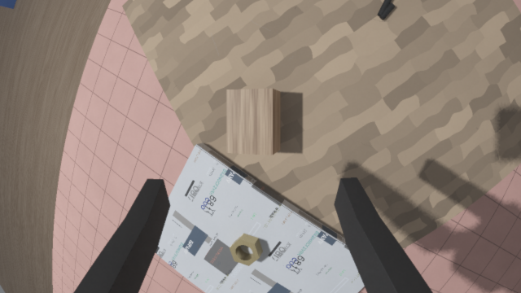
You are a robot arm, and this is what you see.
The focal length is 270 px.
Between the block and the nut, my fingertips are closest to the block.
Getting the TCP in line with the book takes 3.4 centimetres to the right and 11.3 centimetres down.
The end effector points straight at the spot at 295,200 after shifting 4.0 centimetres to the right and 9.0 centimetres down.
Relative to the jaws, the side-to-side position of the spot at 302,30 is 4.6 centimetres to the right.
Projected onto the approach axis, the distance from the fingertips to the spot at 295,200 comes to 8.7 centimetres.
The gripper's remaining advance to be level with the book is 6.2 centimetres.
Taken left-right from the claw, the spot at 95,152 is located 20.6 centimetres to the left.
